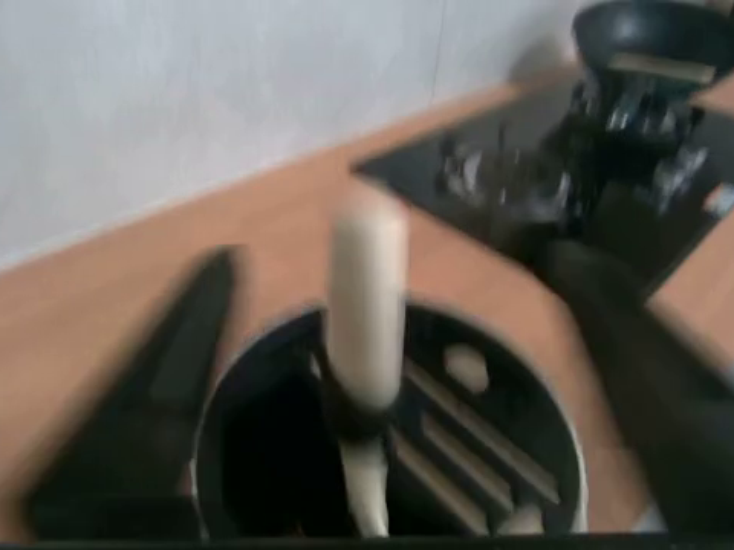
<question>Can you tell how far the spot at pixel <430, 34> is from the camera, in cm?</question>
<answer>89 cm</answer>
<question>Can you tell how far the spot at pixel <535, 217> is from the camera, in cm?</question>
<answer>68 cm</answer>
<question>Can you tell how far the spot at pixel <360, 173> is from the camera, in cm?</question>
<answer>77 cm</answer>
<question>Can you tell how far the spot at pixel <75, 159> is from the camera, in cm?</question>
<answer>57 cm</answer>
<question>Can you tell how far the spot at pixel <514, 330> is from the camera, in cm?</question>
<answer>53 cm</answer>
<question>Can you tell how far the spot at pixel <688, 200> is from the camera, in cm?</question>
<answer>73 cm</answer>
